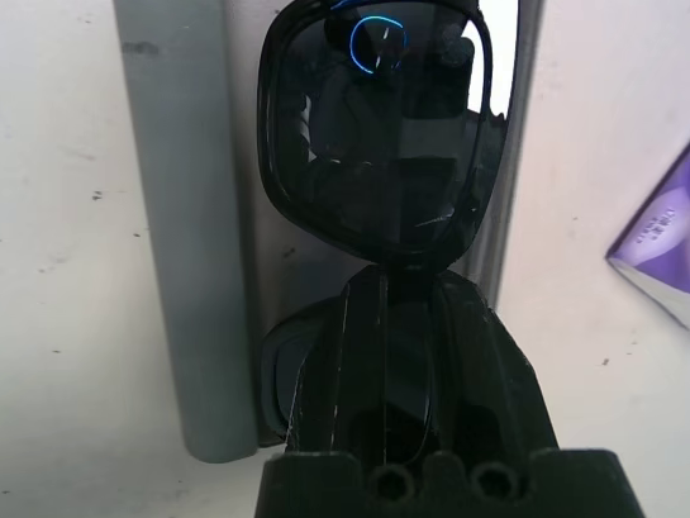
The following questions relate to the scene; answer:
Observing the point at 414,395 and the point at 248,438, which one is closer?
the point at 414,395

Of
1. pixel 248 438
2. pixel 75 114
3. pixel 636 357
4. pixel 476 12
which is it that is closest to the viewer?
pixel 476 12

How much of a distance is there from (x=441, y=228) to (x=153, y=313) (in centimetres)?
8.9

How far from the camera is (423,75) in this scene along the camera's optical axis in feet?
0.338

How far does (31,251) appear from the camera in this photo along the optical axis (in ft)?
0.422

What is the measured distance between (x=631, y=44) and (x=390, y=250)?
13.3 centimetres

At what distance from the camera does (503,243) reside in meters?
0.193

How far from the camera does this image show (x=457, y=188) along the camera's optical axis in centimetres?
11.2

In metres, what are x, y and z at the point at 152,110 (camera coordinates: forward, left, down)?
(0.104, 0.040, -0.031)

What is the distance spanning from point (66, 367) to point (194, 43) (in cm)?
10.1

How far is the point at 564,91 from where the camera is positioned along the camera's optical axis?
172 millimetres

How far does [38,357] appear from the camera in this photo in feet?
0.463

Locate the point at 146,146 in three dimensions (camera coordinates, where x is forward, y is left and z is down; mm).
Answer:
(107, 43, -24)

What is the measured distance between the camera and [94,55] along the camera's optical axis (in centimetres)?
11.5

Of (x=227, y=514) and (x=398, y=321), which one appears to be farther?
(x=227, y=514)

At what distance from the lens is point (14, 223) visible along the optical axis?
124mm

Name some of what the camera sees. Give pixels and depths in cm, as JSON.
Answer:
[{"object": "black sunglasses", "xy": [386, 129], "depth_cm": 10.8}]

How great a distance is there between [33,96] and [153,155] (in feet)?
0.115
